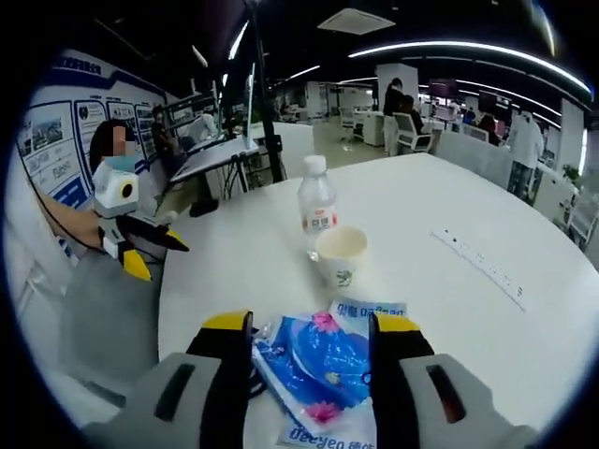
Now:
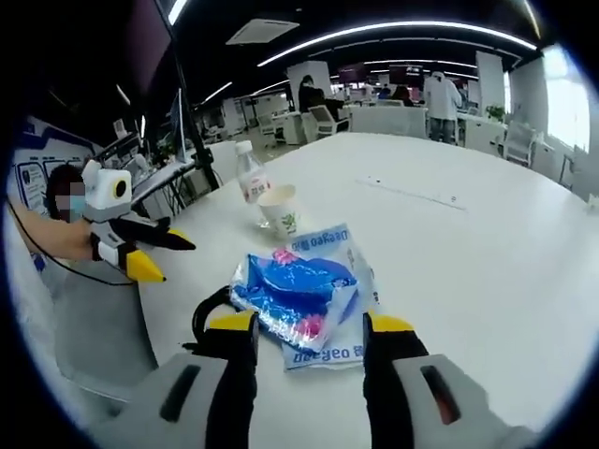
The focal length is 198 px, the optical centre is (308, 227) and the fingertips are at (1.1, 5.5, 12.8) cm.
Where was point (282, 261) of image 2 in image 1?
[320, 326]
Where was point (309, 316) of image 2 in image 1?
[323, 403]
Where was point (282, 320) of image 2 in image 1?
[295, 396]
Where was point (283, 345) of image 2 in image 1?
[286, 414]
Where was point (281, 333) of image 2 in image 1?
[289, 404]
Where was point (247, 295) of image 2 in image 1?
[269, 354]
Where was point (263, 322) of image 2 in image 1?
[275, 386]
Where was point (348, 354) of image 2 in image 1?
[342, 447]
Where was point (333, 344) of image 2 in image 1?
[333, 435]
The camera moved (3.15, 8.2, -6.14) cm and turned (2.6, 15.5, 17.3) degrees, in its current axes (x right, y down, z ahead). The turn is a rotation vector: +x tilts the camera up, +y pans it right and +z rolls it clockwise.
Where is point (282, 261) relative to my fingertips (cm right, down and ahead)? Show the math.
Match in image 1: (320, 326)
Lens distortion: too large to triangulate
Depth ≈ 27.6 cm
Right of the camera ≈ -3.8 cm
Down from the camera ≈ 4.9 cm
From the fingertips = (right, down, depth) - fingertips = (-3.8, 4.9, 27.6) - (1.1, 5.5, 12.8) = (-4.9, -0.6, 14.8) cm
Between the fingers? no
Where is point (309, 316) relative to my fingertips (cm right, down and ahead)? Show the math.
Match in image 1: (323, 403)
Lens distortion: too large to triangulate
Depth ≈ 19.9 cm
Right of the camera ≈ 0.0 cm
Down from the camera ≈ 9.7 cm
From the fingertips = (right, down, depth) - fingertips = (0.0, 9.7, 19.9) - (1.1, 5.5, 12.8) = (-1.1, 4.2, 7.1) cm
Between the fingers? no
